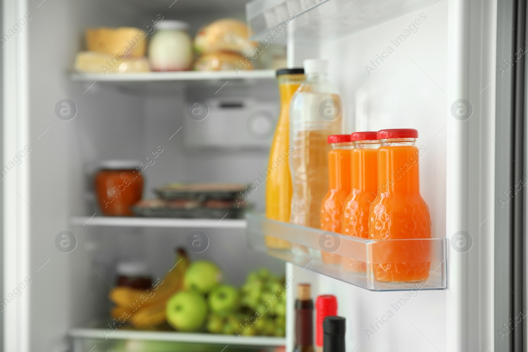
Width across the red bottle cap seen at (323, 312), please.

Around 0.029 metres across.

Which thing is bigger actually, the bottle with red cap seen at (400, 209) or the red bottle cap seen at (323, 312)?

the bottle with red cap

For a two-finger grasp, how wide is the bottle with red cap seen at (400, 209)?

Just about 0.064 metres.

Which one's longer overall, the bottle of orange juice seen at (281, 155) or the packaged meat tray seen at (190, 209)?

The bigger one is the bottle of orange juice.

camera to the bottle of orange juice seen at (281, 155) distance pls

Approximately 0.932 metres.

